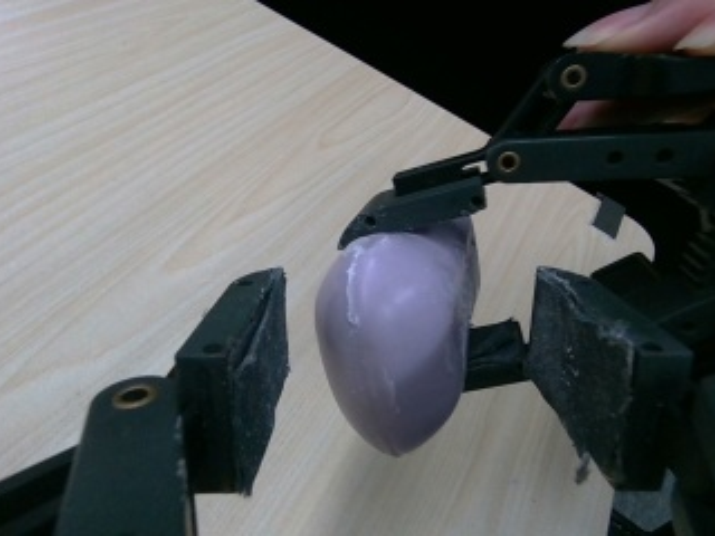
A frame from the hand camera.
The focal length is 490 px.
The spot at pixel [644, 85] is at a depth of 10.2 centimeters.
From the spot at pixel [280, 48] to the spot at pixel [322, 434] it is 34.9 centimeters.
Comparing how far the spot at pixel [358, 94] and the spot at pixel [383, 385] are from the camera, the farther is the spot at pixel [358, 94].
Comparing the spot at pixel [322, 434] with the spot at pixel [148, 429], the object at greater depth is the spot at pixel [322, 434].
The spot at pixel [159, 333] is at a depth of 23.9 centimeters.
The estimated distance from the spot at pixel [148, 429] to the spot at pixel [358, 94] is 39.8 centimeters.
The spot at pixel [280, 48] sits 43.6 centimeters from the camera.
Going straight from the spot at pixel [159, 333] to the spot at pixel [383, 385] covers 17.0 centimeters.
